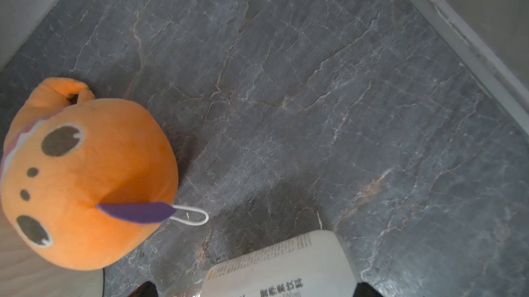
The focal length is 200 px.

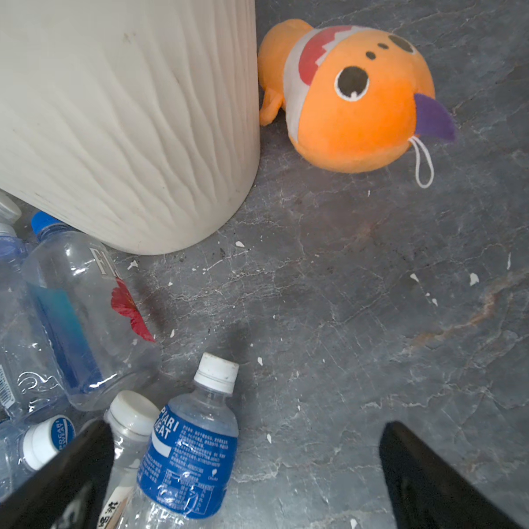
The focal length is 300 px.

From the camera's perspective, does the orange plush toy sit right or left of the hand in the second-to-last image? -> left
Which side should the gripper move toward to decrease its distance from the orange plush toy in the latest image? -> right
